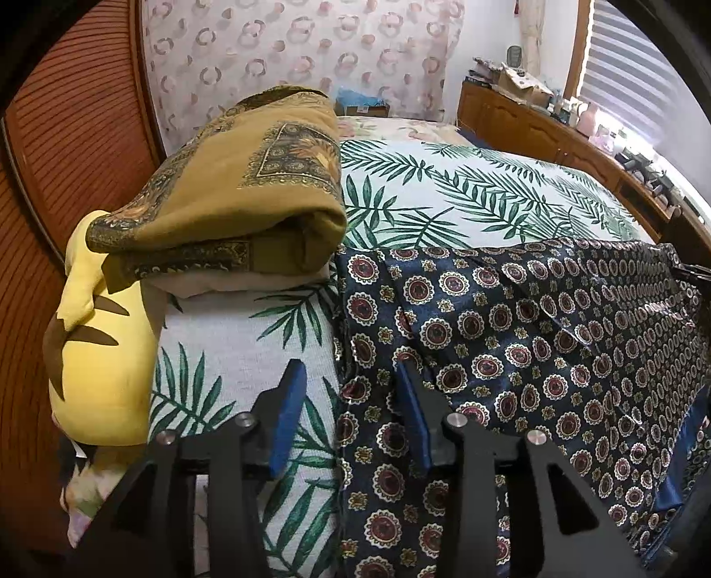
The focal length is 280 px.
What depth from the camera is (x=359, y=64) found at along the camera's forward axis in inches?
56.17

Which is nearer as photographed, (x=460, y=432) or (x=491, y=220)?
(x=460, y=432)

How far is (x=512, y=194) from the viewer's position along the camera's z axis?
24.9 cm

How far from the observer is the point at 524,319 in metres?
0.130

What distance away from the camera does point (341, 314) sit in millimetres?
134

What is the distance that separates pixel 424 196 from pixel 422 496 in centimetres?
22.0

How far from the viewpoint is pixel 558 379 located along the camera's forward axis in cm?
11.1

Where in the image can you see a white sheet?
[468, 191]

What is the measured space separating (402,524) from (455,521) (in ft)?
0.169

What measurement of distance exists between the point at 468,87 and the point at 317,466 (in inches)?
95.05

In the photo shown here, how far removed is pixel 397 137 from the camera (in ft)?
3.405

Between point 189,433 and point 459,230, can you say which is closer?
point 189,433

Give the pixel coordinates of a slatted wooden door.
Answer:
(65, 133)

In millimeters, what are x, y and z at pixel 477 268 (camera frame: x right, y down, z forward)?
(67, -12, 140)

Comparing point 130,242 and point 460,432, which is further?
point 130,242

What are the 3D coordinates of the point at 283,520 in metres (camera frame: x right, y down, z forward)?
(-0.028, 0.091, 0.077)

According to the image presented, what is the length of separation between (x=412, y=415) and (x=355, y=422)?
0.030 m

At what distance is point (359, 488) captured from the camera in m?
0.085

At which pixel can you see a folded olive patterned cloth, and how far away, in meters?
(231,196), 0.119 meters

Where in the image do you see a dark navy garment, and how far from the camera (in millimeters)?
(512, 335), 126 millimeters

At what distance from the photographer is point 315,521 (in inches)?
3.06

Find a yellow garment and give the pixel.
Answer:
(101, 357)
